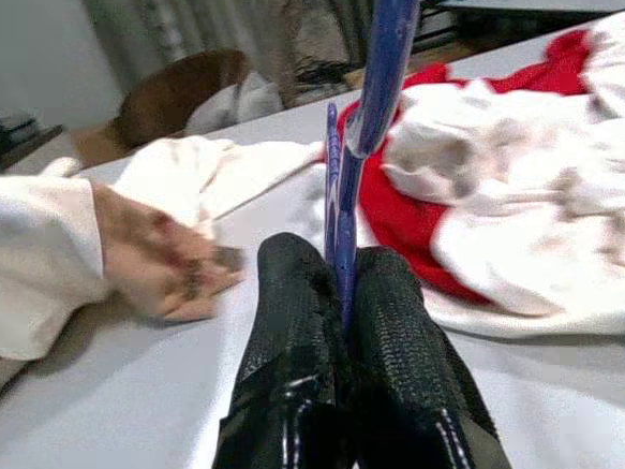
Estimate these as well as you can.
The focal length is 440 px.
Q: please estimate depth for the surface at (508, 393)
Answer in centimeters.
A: 19.9 centimeters.
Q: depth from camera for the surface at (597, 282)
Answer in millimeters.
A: 206 millimeters.
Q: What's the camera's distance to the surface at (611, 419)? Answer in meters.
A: 0.178 meters.
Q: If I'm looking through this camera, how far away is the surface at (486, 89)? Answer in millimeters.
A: 279 millimeters.
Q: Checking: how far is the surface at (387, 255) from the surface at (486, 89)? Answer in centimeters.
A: 23.8 centimeters.
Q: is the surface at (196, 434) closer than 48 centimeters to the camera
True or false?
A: True.
